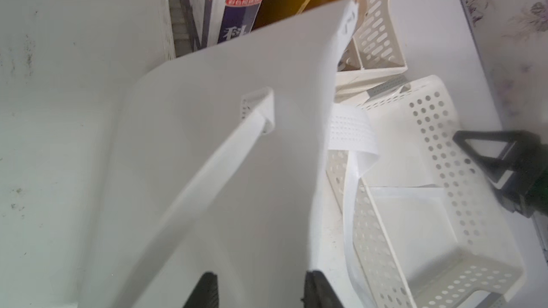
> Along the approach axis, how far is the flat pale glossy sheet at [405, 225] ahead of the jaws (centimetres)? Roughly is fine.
approximately 27 cm
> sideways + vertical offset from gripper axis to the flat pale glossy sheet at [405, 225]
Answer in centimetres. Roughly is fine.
right by 22 cm, then down by 25 cm
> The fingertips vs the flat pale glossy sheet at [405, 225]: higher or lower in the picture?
lower
